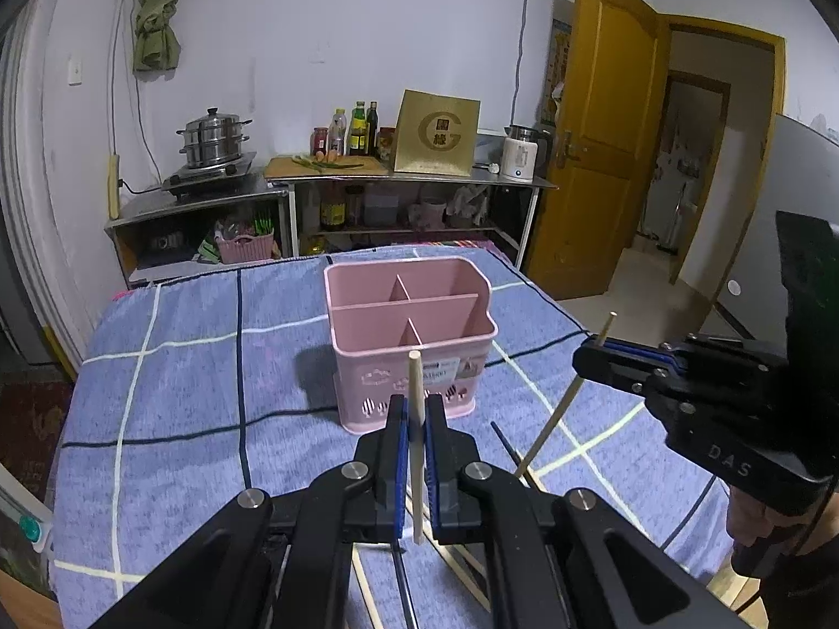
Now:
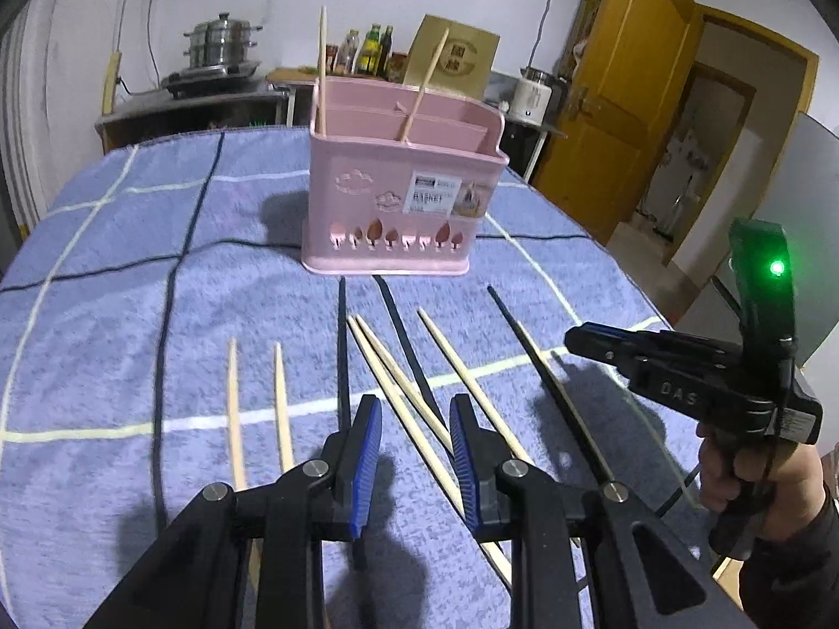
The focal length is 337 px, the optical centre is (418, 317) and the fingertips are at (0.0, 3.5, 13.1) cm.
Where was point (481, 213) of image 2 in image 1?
[479, 371]
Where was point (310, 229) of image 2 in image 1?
[345, 401]
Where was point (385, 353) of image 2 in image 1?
[416, 497]
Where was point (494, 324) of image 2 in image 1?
[497, 456]
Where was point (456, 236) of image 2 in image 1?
[462, 390]
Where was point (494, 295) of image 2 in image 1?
[496, 430]
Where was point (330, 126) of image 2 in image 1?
[347, 341]
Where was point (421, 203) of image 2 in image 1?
[430, 379]
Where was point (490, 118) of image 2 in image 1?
[478, 281]
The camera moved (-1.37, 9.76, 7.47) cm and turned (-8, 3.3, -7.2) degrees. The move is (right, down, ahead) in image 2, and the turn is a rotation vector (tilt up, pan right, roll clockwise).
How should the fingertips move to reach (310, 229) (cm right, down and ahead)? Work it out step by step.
Same point in image 1: (345, 401)
Lens distortion: too large to triangulate
Depth by eye: about 24.0 cm
Right of the camera: about -8.2 cm
Down from the camera: about -6.7 cm
Offset = (right, down, depth) - fingertips = (-8.2, -6.7, 24.0) - (0.0, 3.5, 13.1) = (-8.2, -10.2, 10.9) cm
Is that point where the fingertips would close? no
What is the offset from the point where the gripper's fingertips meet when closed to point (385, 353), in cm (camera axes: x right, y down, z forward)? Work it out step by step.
Same point in image 1: (416, 497)
Lens distortion: too large to triangulate
Depth by eye: about 21.3 cm
Right of the camera = (x - centre x) * depth / focal length = (385 - 418) * 21.3 / 337 = -2.1 cm
Down from the camera = (y - centre y) * depth / focal length = (353 - 317) * 21.3 / 337 = 2.3 cm
Offset = (right, down, depth) - fingertips = (-2.1, 2.3, 21.3) - (0.0, 3.5, 13.1) = (-2.1, -1.2, 8.2) cm
Is that point where the fingertips would close? no
